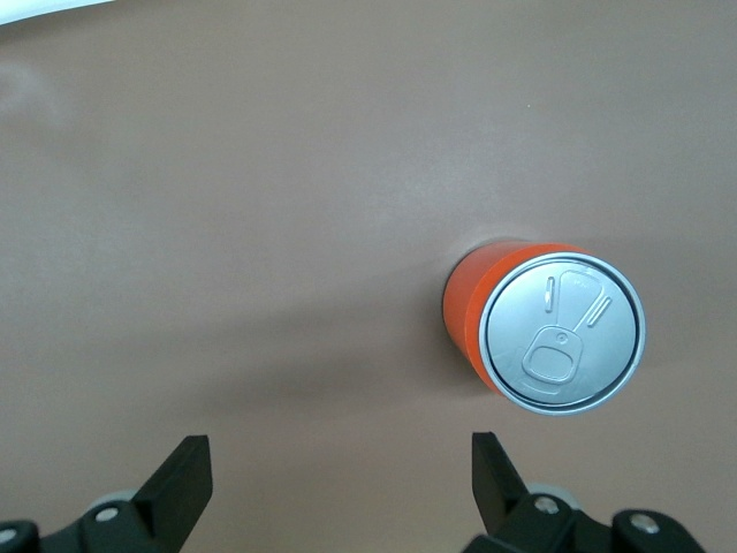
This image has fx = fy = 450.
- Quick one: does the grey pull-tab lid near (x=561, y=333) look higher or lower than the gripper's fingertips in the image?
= higher
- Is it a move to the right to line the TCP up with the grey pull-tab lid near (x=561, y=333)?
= yes
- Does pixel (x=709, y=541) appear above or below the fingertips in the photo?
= below
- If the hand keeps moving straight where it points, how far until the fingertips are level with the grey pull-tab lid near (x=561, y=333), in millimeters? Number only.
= 275
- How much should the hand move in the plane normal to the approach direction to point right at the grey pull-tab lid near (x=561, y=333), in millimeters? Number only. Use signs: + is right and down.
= (203, 27)
